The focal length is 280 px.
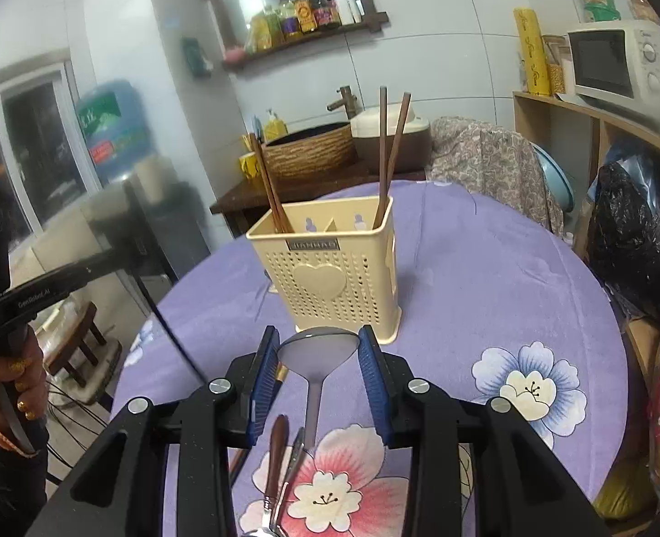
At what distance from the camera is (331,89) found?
105.2cm

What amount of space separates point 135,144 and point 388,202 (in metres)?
1.062

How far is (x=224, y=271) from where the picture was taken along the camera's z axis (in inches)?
21.18

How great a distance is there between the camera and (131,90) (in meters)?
0.743

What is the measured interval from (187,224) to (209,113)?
494mm

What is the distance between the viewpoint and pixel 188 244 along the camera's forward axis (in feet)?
3.599

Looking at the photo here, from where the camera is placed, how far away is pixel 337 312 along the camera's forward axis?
31.1 centimetres

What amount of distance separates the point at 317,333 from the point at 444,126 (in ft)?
3.215

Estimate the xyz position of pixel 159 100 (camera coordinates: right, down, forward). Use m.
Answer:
(-0.666, -0.662, 0.808)

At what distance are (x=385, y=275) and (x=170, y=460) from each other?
0.936ft

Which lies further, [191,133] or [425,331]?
[191,133]

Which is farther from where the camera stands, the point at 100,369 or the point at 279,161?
the point at 279,161

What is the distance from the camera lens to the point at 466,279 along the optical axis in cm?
36.1

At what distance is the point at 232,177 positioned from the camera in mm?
1153

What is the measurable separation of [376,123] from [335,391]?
0.669 m

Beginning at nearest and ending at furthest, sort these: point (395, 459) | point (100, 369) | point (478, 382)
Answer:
1. point (395, 459)
2. point (478, 382)
3. point (100, 369)

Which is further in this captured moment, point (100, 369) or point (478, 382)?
point (100, 369)

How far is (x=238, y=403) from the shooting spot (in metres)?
0.075

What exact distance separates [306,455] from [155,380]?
0.864ft

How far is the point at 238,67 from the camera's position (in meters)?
1.039

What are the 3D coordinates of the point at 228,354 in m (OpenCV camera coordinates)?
(-0.139, 0.120, 0.358)

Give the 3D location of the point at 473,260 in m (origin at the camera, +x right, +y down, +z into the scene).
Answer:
(0.217, -0.010, 0.385)

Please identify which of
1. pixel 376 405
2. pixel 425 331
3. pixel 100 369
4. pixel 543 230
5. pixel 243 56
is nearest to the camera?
pixel 376 405
